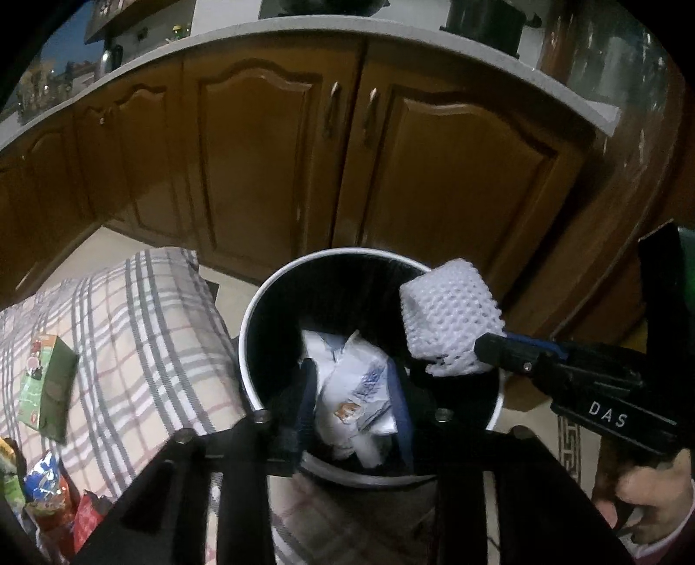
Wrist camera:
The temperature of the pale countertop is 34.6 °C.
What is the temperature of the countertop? The countertop's temperature is 34.6 °C.
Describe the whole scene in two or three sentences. A hand-held gripper is holding a white, net-like item over the edge of a round container in a kitchen. Brown wooden cabinets with a pale countertop run along the back. On the left, a green box and some colorful packets sit on a plaid cloth.
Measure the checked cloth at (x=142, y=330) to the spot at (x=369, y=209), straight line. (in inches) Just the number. 17.8
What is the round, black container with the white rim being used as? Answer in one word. Bin
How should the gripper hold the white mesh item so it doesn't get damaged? Pinch it gently, without pulling.
